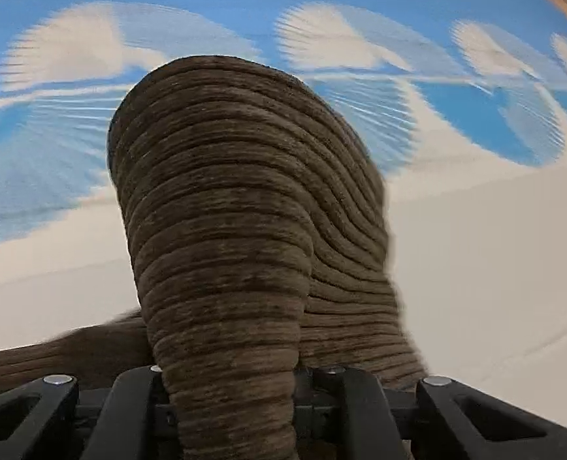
> Give the depth of the surface at x=540, y=180 relative to the camera. Measure in centimeters. Roughly is fine. Answer in a sentence.
The camera sees the surface at x=540, y=180 at a depth of 53 cm.
> Length of the straight line joining the surface at x=509, y=2 and the surface at x=436, y=205? Measure in centimeters. Roughly is fine. Answer in a sentence.
The actual distance between the surface at x=509, y=2 and the surface at x=436, y=205 is close to 72 cm.
> From this vantage point, how far off is the surface at x=3, y=305? Measure in centimeters. Roughly is fine. Answer in a sentence.
The photo places the surface at x=3, y=305 at a depth of 28 cm.
> For the surface at x=512, y=105 and the surface at x=436, y=205, which is farther from the camera? Answer in a sentence.
Of the surface at x=512, y=105 and the surface at x=436, y=205, the one with the larger depth is the surface at x=512, y=105.
> How far does the camera sit from the surface at x=509, y=2? Measure in centimeters. Roughly is fine. Answer in a sentence.
Measured from the camera, the surface at x=509, y=2 is 87 cm away.
> Distance between the surface at x=428, y=2 and the surface at x=540, y=180 please
Measure in centimeters. Roughly is fine. Answer in a sentence.
The straight-line distance between the surface at x=428, y=2 and the surface at x=540, y=180 is 40 cm.
